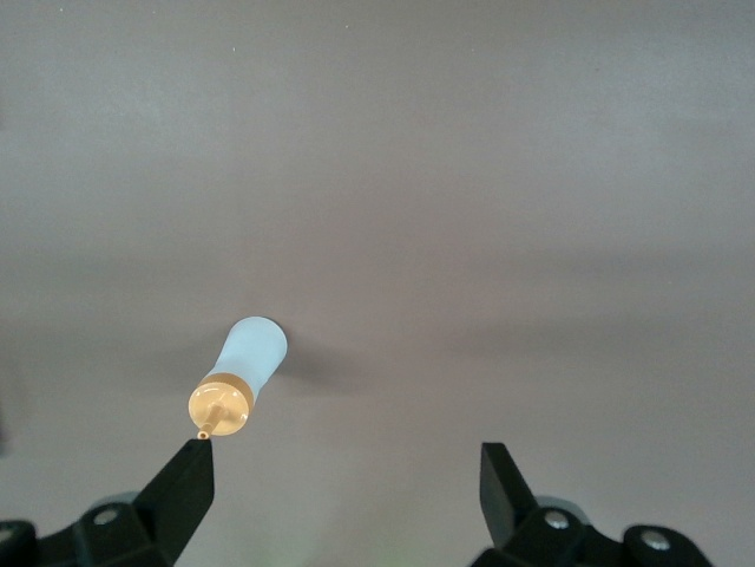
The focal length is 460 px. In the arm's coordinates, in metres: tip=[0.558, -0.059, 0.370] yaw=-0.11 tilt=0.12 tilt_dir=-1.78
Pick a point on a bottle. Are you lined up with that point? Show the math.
Bottle: pixel (221, 404)
Spot straight below the gripper: (371, 262)
Gap right in the picture: about -0.128 m
Gap up in the picture: about -0.096 m
Picture right, in the arm's axes = (cos(yaw), sin(yaw)) = (cos(-0.11), sin(-0.11)) = (0.994, -0.110)
Picture up, in the arm's axes = (-sin(yaw), cos(yaw)) = (0.110, 0.994)
Move = gap right * picture right + gap up * picture up = -0.128 * (0.994, -0.110) + (-0.096) * (0.110, 0.994) = (-0.138, -0.081) m
Target = tip + move = (0.558, -0.059) + (-0.138, -0.081) = (0.420, -0.140) m
Distance to move = sqrt((-0.138)^2 + (-0.081)^2) = 0.160 m
Lined up (within 0.02 m)? 0.160 >= 0.02, so no
